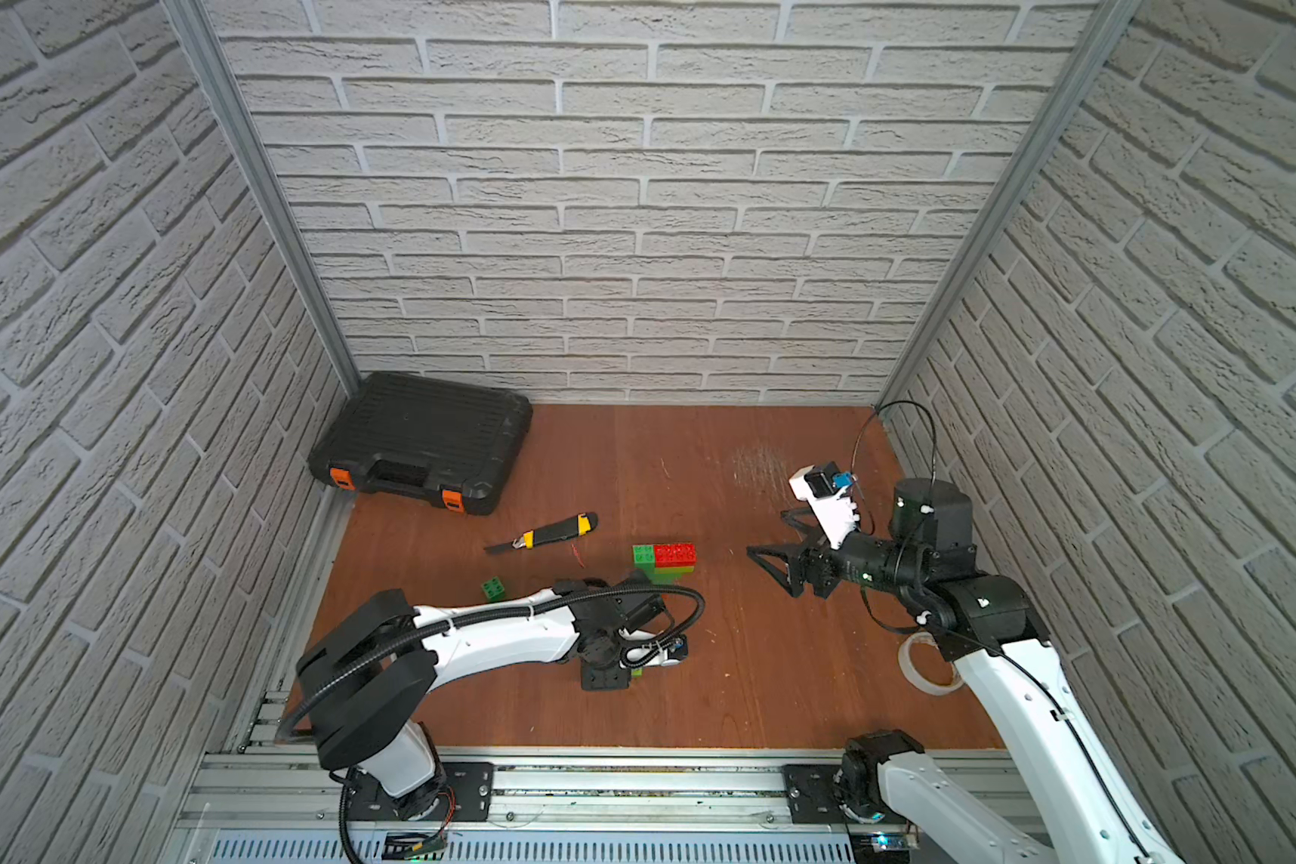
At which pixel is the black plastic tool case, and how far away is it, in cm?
(461, 447), 105.7 cm
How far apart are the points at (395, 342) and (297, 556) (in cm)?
46.6
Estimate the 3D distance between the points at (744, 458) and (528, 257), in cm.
58.7
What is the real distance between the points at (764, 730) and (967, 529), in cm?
45.8
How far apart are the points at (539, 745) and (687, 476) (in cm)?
55.8
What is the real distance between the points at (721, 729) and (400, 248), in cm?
96.6
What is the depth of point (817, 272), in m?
1.023
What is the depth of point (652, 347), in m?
1.152
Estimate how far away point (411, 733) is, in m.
0.575
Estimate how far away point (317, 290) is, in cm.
101.7
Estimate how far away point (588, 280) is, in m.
1.042
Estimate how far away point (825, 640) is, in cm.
90.5
